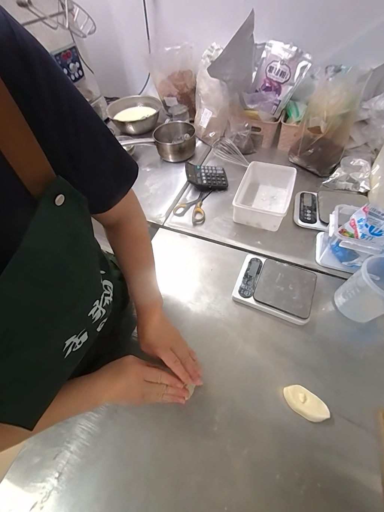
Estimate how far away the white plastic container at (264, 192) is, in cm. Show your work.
Opposite edges: (270, 163), (255, 227)
Physical size ≈ 20.2 cm
Size in the image = √((270 − 255)² + (227 − 163)²) = 66 px
Focal length ≈ 220 px
Depth = focal length × physical size / size in the image = 220 × 20.2 / 66 = 67.3 cm
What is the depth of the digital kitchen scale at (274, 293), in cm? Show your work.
Opposite edges: (238, 274), (312, 301)
Physical size ≈ 19.1 cm
Size in the image = √((312 − 238)² + (301 − 274)²) = 79 px
Depth = focal length × physical size / size in the image = 220 × 19.1 / 79 = 53.2 cm
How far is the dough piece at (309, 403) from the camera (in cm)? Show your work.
Opposite edges: (284, 387), (329, 419)
Physical size ≈ 10.3 cm
Size in the image = √((329 − 284)² + (419 − 387)²) = 55 px
Depth = focal length × physical size / size in the image = 220 × 10.3 / 55 = 41.2 cm
